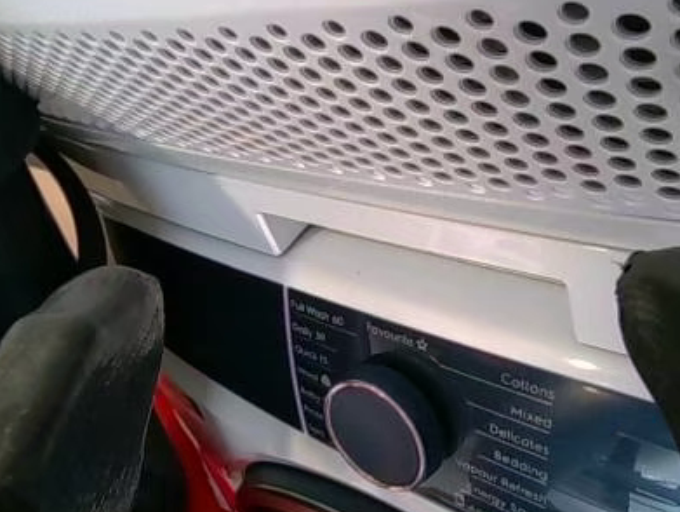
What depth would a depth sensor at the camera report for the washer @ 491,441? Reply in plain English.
Along the camera's viewing axis, the washer @ 491,441 is 9.6 inches out.
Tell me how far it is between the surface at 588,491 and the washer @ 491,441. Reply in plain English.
The direct distance between the surface at 588,491 and the washer @ 491,441 works out to 1.4 inches.
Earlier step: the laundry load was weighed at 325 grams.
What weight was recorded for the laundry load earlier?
325 grams
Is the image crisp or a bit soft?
A bit soft and grainy
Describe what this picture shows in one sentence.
A close view of a washing machine's control panel with a round dial, below a white surface full of holes, with dark gripper fingers at the sides.
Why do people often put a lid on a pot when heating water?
A lid keeps the heat in, so the water boils sooner.
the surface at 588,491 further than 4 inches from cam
Yes.
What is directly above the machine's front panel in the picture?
A white surface with holes
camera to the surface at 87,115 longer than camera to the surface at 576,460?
Yes.
